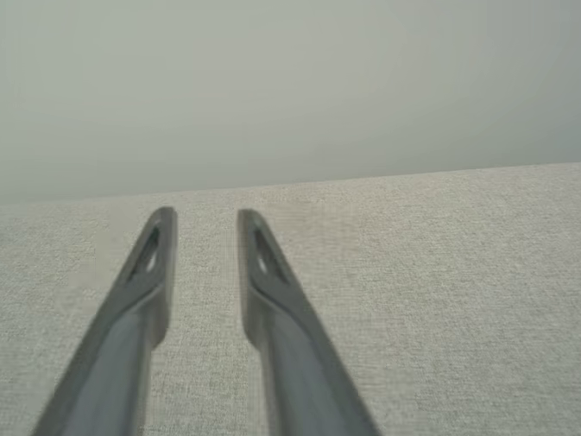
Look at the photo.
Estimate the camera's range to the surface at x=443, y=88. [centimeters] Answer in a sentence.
In camera coordinates, the surface at x=443, y=88 has a depth of 61.1 centimeters.
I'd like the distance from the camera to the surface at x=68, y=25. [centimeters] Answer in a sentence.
Measured from the camera, the surface at x=68, y=25 is 55.0 centimeters away.
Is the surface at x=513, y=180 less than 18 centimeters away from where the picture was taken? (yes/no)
No
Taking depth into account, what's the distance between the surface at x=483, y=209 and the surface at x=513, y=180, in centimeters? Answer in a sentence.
In the real scene, the surface at x=483, y=209 and the surface at x=513, y=180 are separated by 7.3 centimeters, point to point.
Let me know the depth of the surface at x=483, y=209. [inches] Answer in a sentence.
The surface at x=483, y=209 appears at a camera distance of 15.3 inches.
